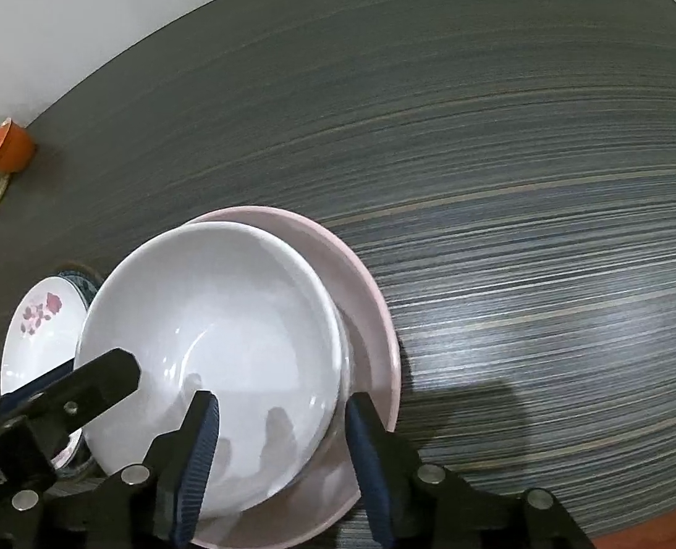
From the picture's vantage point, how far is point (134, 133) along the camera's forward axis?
0.33 metres

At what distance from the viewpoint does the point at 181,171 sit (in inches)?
11.16

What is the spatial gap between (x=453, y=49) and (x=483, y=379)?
8.91 inches

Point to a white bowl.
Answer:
(218, 330)

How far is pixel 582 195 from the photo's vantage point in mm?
185

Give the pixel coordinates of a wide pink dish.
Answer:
(367, 317)

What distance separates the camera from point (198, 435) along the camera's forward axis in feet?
0.29

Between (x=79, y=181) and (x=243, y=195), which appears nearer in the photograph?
(x=243, y=195)

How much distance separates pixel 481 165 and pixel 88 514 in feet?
0.77

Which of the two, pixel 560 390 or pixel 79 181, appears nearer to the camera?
pixel 560 390

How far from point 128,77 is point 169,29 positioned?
0.281 ft

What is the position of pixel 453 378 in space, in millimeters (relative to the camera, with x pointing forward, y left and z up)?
(179, -59, -50)

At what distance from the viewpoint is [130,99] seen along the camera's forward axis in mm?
356

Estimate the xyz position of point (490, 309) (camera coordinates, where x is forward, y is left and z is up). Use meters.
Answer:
(0.183, -0.079, -0.017)

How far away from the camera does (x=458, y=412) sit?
174 millimetres

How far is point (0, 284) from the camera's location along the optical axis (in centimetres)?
35.7

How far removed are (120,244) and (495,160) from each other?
0.29m

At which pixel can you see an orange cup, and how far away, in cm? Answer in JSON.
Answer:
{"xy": [9, 148], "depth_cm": 37.3}

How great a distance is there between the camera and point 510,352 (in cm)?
17.4
